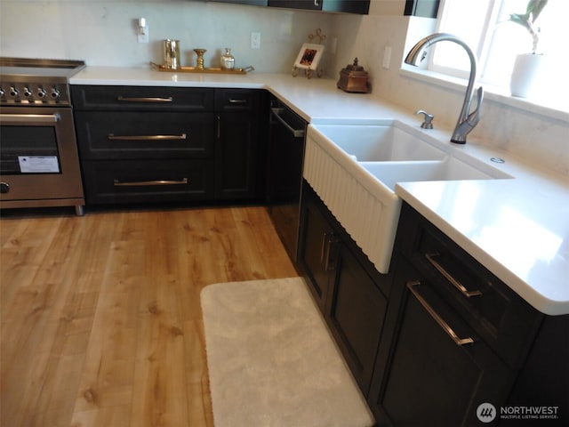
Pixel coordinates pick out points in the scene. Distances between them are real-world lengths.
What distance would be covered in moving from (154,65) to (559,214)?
270cm

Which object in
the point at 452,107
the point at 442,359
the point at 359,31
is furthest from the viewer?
the point at 359,31

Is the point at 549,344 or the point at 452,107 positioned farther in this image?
the point at 452,107

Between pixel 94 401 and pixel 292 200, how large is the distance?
50.4 inches

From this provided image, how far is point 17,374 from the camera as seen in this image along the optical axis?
1.58 m

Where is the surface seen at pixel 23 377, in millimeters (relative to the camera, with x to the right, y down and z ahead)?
(-973, 611, 1566)

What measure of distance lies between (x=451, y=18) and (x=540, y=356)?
1.95m

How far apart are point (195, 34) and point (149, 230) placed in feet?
4.78

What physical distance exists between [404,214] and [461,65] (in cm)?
135

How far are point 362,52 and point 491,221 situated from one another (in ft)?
6.85

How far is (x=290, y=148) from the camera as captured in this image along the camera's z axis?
7.28ft

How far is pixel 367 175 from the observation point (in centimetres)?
129

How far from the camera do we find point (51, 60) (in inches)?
111

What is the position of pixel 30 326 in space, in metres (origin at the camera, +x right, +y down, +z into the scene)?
(-1.09, 0.48, 1.81)

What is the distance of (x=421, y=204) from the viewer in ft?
3.43

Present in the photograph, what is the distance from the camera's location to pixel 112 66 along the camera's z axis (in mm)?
2939

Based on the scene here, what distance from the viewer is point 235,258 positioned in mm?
2410

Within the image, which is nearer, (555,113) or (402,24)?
(555,113)

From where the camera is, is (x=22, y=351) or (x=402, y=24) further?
(x=402, y=24)

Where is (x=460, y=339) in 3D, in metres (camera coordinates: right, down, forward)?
(0.40, 0.28, 0.94)

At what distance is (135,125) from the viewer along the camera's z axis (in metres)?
2.62

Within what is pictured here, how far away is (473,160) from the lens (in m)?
1.48

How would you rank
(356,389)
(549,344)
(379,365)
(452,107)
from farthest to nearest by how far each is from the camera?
(452,107) → (356,389) → (379,365) → (549,344)
